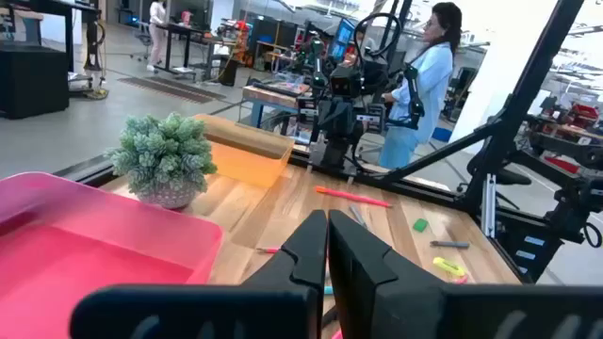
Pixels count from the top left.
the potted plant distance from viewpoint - 41.6 cm
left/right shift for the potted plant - left: 20.4 cm
